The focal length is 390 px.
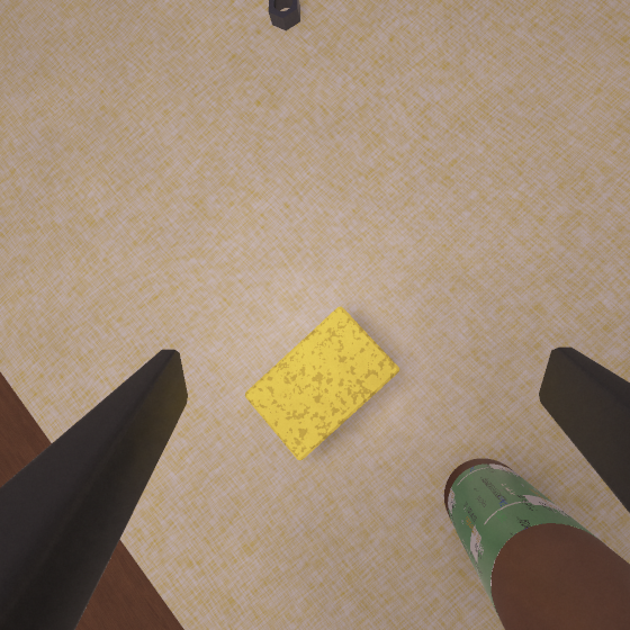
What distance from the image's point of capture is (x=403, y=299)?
1.004 feet

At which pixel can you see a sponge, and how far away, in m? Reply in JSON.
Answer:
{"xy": [321, 383], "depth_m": 0.267}

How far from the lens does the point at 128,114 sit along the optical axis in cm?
35.8

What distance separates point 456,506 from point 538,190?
0.792ft

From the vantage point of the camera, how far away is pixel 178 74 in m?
0.355

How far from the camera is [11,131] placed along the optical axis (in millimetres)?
374

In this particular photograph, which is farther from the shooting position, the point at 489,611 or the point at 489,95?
the point at 489,95

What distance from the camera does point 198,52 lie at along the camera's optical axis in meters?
0.355

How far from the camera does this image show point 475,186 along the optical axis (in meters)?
0.307

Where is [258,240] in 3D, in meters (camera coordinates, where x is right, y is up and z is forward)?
(-0.048, 0.064, 0.328)

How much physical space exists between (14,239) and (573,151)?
491 millimetres

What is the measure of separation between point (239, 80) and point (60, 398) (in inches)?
12.77

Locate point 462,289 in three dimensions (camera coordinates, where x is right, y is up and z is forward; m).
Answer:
(0.115, 0.020, 0.300)

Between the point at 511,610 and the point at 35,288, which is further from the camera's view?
the point at 35,288

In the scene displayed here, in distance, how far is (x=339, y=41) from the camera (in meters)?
0.336

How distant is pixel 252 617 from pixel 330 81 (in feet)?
1.447

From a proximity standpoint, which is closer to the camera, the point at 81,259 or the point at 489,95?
the point at 489,95

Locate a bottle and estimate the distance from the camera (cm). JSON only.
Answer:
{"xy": [534, 554], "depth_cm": 15.9}

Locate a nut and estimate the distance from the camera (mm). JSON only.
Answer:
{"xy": [285, 17], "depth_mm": 331}

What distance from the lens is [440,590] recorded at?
281mm
